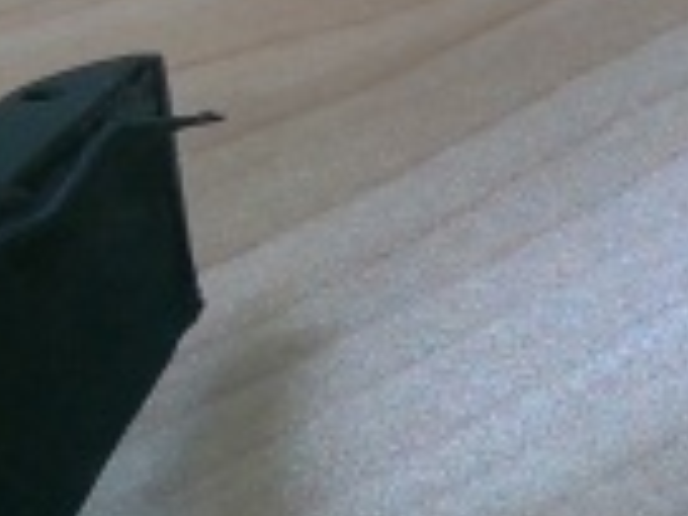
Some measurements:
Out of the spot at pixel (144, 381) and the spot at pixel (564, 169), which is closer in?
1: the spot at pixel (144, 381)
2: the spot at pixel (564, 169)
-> 1
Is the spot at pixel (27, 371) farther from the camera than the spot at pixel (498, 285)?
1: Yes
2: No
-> 2
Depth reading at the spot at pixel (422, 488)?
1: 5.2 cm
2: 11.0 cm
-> 2
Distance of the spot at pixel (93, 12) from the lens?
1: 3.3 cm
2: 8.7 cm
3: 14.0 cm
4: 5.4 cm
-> 3
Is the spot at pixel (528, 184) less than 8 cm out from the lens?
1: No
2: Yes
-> 1
